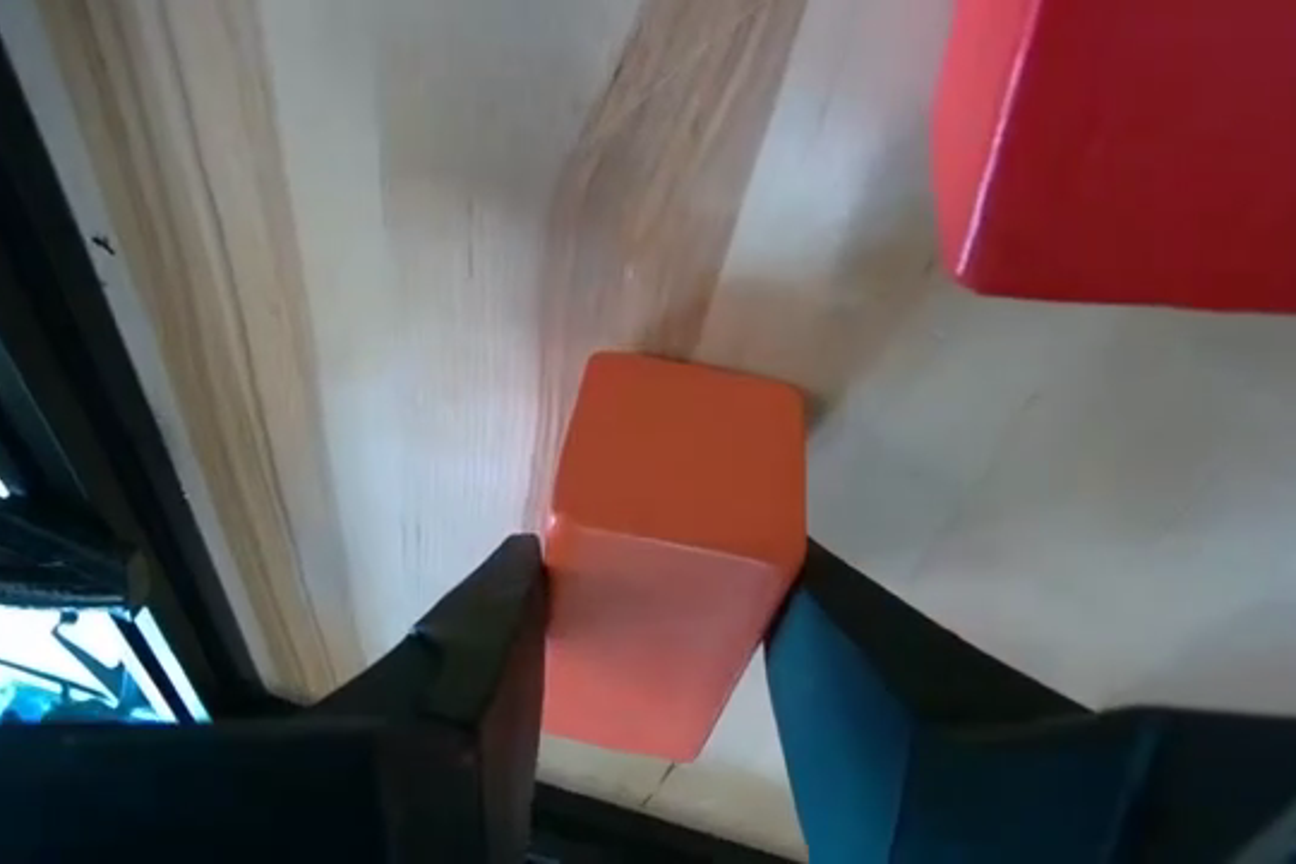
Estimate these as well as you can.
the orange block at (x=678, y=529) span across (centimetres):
2.8
